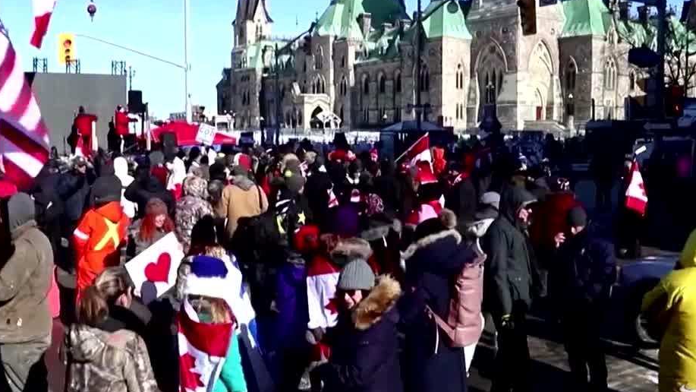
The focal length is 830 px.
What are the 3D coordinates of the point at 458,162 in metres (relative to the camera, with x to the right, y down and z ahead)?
(2.73, -0.84, 20.85)

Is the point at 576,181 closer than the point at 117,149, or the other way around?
the point at 117,149

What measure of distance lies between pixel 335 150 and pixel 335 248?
10.9 m

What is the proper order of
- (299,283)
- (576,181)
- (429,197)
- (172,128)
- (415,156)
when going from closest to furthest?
(299,283) → (429,197) → (415,156) → (172,128) → (576,181)

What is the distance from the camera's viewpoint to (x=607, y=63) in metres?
81.1

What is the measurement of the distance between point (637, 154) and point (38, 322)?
19.4 metres

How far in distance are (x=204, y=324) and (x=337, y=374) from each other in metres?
0.86

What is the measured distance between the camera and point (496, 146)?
77.6 feet

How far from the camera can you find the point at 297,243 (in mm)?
6768

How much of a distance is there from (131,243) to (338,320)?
25.9 ft

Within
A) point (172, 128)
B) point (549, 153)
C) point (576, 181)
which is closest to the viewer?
point (172, 128)

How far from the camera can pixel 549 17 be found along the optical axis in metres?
80.4

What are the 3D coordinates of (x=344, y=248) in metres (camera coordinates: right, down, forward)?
(-0.03, 0.38, 6.05)

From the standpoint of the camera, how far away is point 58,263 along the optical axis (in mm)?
12160

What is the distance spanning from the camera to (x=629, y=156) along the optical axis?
1824 cm

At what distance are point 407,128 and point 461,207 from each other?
24.9 m

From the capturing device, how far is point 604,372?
7624 mm

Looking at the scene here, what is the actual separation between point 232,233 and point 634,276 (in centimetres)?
470

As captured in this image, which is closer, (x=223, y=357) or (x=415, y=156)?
(x=223, y=357)

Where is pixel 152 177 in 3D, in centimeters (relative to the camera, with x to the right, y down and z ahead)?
(-286, -27, 1193)

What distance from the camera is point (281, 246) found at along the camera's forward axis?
8.35 m

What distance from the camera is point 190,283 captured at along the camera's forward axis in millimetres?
5148

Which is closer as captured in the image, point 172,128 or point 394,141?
point 172,128
